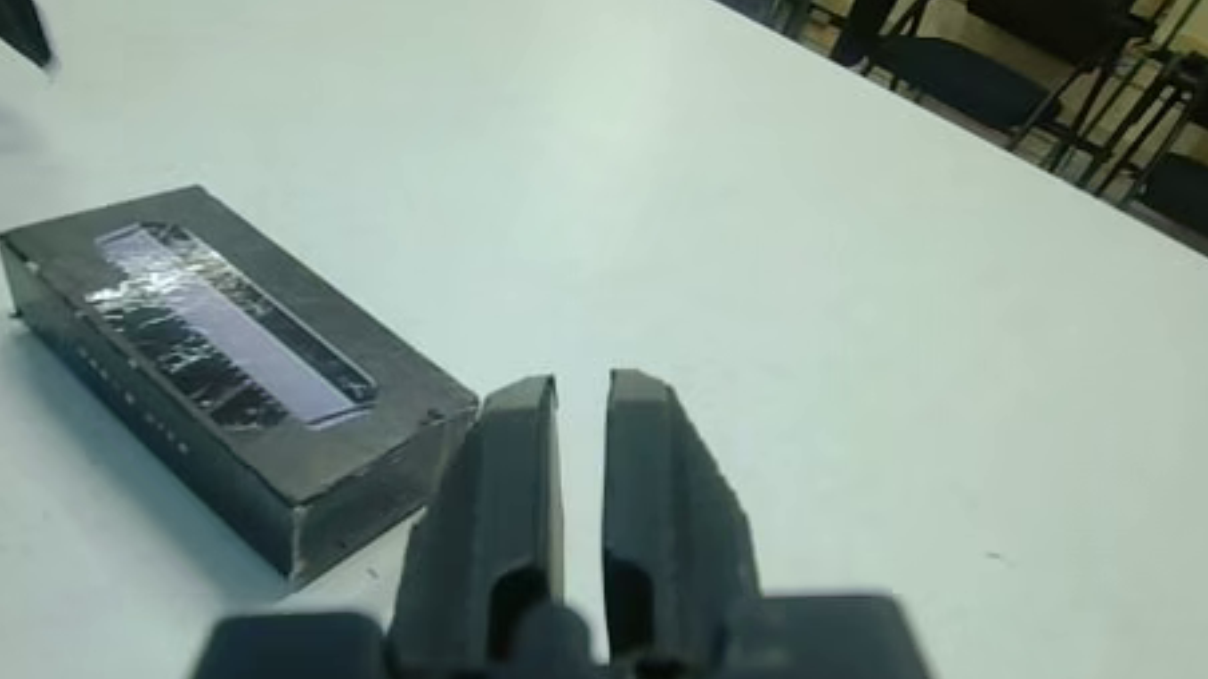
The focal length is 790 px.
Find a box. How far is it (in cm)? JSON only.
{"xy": [297, 418], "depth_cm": 17.2}
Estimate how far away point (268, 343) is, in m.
0.186
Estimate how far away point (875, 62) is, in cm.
232.7
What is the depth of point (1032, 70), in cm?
239.2
